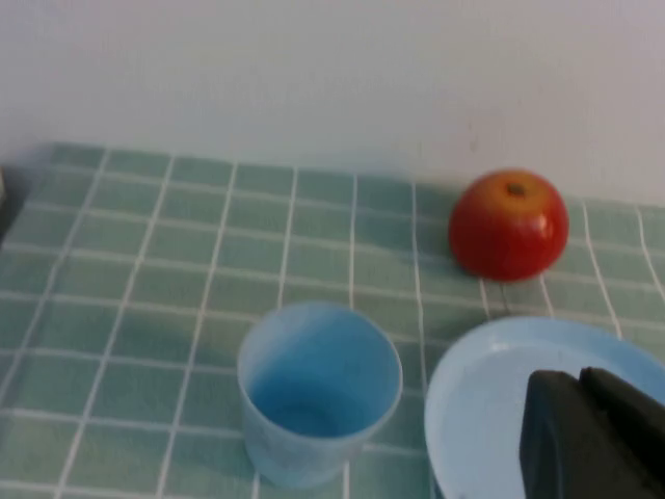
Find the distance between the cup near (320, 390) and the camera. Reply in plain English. Depth: 35.7 cm.
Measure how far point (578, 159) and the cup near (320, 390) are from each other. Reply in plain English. approx 30.7 cm
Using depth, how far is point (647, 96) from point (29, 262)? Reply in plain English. roughly 45.6 cm
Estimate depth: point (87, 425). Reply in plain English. I'd estimate 34.7 cm.
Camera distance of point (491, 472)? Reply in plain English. That's 36.0 cm.
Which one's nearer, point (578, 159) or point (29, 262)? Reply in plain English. It's point (29, 262).
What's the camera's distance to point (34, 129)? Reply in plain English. 49.9 cm or so.
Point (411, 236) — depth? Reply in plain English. Roughly 49.1 cm.
